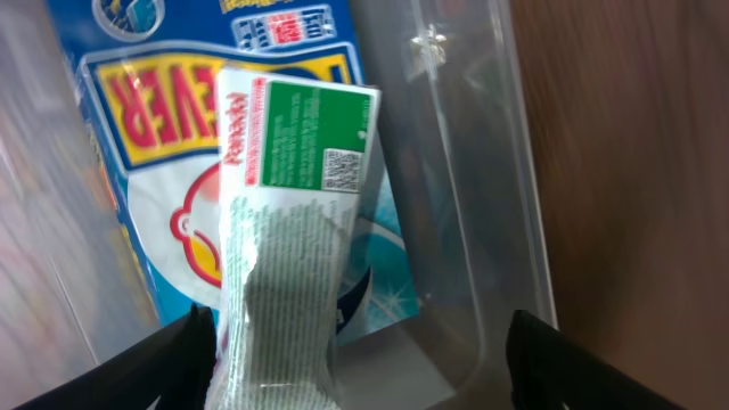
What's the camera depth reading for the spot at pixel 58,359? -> 160 mm.
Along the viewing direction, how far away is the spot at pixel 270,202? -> 125 mm.
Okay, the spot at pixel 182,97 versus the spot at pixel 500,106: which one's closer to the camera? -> The spot at pixel 182,97.
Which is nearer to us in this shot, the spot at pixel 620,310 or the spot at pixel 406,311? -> The spot at pixel 406,311.
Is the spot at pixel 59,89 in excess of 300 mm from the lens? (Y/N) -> N.
